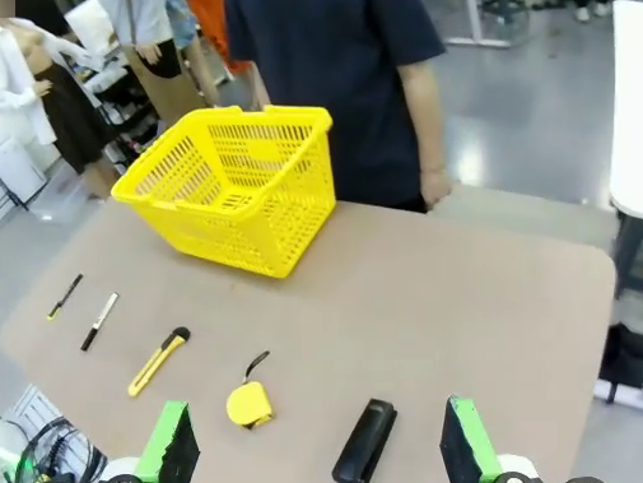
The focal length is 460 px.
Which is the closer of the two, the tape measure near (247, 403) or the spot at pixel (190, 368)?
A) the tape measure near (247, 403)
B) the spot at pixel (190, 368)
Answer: A) the tape measure near (247, 403)
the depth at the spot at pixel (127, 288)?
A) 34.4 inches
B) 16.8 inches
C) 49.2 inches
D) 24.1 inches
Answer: A) 34.4 inches
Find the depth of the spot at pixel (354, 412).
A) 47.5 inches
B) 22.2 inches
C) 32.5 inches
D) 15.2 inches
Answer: B) 22.2 inches
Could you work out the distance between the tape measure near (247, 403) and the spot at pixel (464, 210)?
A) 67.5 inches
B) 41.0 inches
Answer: A) 67.5 inches
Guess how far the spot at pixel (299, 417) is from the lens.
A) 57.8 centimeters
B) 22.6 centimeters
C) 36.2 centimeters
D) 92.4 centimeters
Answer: A) 57.8 centimeters
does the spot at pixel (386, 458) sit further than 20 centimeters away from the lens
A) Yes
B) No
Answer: A) Yes
